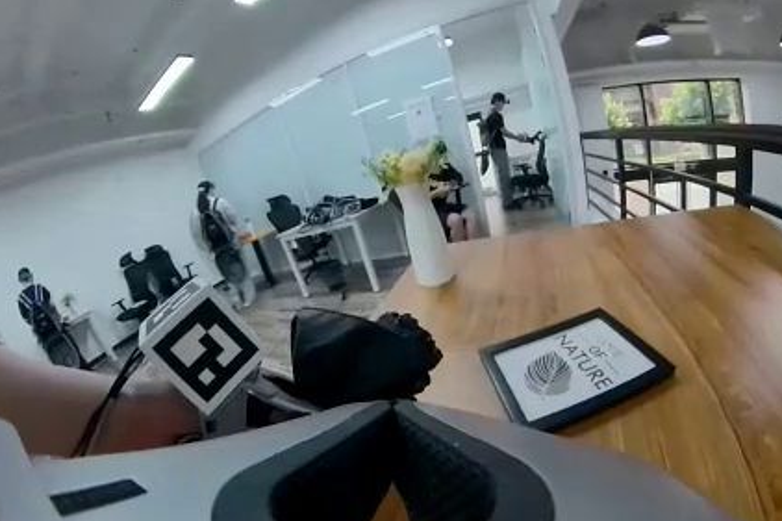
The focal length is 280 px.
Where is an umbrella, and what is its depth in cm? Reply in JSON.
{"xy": [358, 355], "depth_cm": 24.2}
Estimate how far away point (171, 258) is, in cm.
367.1
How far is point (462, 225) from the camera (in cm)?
226.2
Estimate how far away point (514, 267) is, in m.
0.625
